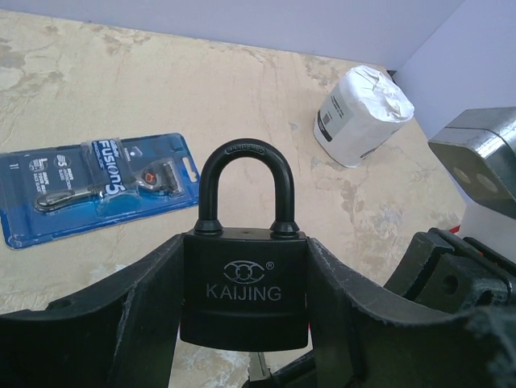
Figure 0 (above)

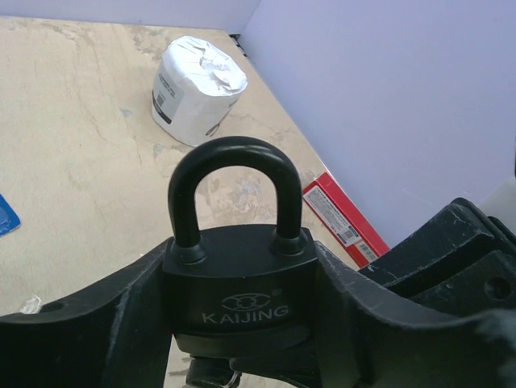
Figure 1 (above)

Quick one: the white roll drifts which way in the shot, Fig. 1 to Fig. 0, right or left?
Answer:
Right
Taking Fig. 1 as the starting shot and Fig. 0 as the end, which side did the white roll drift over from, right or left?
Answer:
Left
